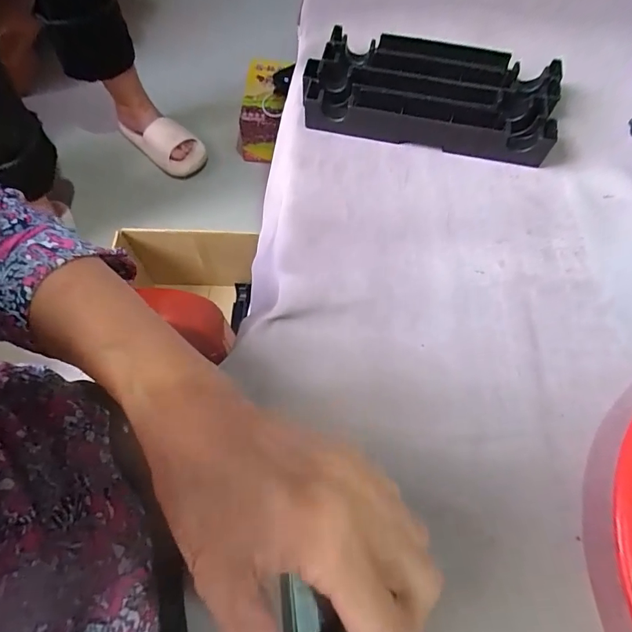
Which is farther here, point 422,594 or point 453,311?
point 453,311

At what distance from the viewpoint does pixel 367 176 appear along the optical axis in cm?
34.9

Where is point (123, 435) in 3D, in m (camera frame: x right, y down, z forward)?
(-0.129, 0.080, 0.293)

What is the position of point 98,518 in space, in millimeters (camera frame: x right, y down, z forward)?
(-121, 112, 243)

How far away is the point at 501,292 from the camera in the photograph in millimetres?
310

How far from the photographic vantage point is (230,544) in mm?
160

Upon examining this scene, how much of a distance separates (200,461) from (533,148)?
33.8cm

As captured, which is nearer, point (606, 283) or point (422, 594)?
point (422, 594)

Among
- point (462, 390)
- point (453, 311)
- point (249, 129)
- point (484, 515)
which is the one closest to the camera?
point (484, 515)

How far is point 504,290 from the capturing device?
1.018 feet

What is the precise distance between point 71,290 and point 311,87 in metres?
0.246

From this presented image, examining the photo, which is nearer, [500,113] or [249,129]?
[500,113]

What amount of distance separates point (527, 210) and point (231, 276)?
606 millimetres

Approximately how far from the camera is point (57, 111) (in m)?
1.063

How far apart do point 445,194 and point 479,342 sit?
128 mm

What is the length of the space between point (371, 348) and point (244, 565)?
156mm

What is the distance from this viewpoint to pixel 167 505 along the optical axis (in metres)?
0.167

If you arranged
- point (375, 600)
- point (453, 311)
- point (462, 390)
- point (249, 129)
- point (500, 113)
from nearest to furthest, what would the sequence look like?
point (375, 600) < point (462, 390) < point (453, 311) < point (500, 113) < point (249, 129)

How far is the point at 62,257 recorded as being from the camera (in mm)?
241

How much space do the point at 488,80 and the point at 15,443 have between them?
1.400 ft

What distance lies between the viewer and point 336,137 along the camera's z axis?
369 mm

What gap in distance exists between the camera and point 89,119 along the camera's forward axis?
3.423 ft

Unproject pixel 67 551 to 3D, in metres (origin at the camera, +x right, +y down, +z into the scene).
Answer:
(-0.127, 0.121, 0.224)
